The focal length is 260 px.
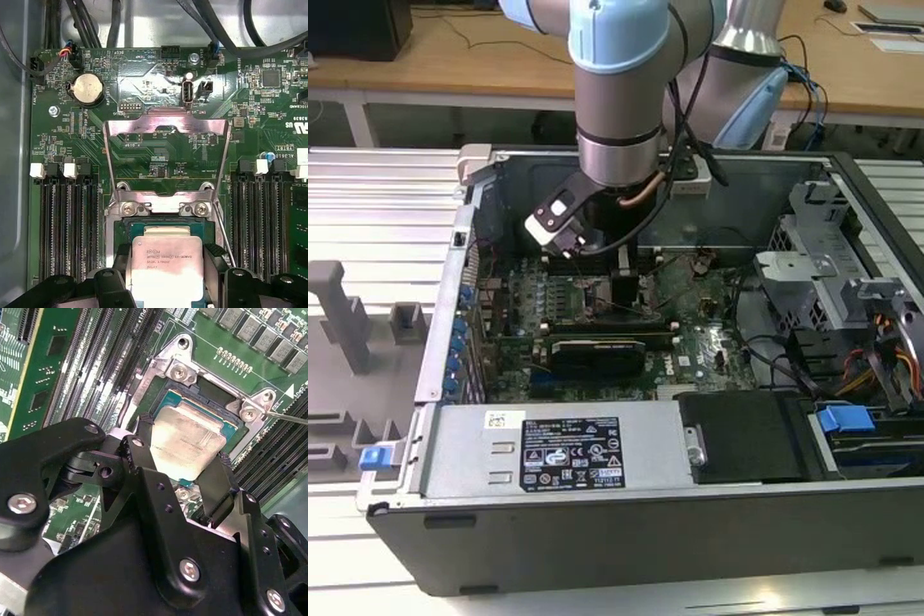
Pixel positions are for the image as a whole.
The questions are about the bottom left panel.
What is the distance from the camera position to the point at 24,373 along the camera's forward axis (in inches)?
4.17

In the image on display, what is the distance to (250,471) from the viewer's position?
170 mm

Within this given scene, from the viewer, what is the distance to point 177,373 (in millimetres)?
131

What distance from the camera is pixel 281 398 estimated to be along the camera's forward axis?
0.462 ft

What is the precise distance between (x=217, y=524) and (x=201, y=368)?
8.0 centimetres

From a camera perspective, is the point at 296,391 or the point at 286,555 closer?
the point at 286,555

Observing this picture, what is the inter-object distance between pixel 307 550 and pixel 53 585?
94 millimetres

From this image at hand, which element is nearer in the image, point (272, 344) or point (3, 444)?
point (3, 444)

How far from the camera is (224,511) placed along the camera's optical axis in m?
0.12

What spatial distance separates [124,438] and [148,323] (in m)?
0.06

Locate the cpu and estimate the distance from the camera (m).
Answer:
(187, 440), 0.143 m

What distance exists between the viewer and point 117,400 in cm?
14.5

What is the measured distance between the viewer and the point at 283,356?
12.2cm

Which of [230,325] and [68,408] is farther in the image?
[68,408]

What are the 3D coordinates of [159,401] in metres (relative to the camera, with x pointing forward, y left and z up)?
(0.142, -0.003, 0.034)

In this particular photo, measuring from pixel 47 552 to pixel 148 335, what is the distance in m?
0.11

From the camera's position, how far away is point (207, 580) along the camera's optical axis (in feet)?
0.20

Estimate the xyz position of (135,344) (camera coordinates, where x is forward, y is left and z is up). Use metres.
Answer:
(0.128, 0.009, 0.059)
